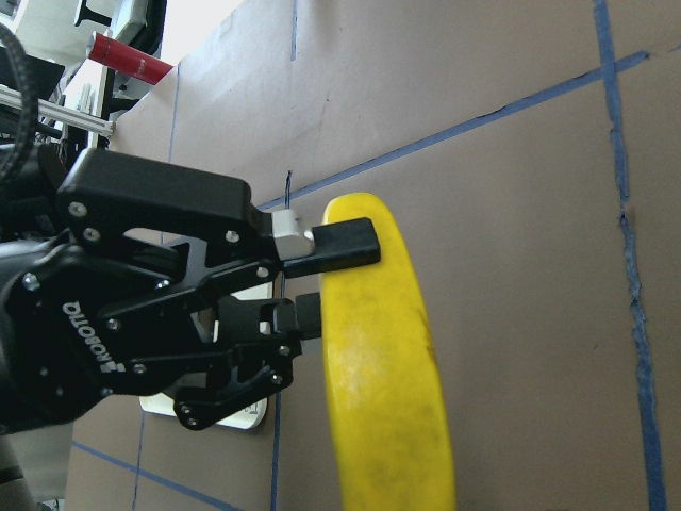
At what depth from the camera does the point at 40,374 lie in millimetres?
205

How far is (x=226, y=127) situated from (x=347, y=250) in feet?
2.235

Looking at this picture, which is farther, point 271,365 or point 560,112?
point 560,112

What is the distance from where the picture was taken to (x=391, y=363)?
0.184m

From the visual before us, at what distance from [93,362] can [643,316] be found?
0.326 metres

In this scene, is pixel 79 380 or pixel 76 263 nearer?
pixel 76 263

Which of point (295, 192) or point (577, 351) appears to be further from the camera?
point (295, 192)

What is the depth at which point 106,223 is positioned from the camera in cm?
18.7

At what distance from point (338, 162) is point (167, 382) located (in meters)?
0.404

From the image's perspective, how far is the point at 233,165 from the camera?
2.559 feet

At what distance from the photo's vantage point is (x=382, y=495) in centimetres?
16.5

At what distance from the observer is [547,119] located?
15.63 inches

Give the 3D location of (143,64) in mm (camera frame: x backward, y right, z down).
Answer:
(-1151, -465, -444)

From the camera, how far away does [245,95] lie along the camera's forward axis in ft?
2.590

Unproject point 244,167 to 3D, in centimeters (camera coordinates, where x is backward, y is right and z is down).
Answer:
(-75.2, -14.9, -13.2)

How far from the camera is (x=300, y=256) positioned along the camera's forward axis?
205 millimetres

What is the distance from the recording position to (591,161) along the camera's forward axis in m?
0.366

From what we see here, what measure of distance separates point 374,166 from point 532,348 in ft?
0.852

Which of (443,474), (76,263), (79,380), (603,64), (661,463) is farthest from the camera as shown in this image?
(603,64)

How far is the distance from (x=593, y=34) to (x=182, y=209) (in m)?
0.356

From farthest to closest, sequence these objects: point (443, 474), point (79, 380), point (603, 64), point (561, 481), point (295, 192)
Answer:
point (295, 192) > point (603, 64) > point (561, 481) > point (79, 380) > point (443, 474)

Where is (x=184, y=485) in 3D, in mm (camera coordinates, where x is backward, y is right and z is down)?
(-720, -230, 340)

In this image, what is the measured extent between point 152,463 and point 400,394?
0.770 m
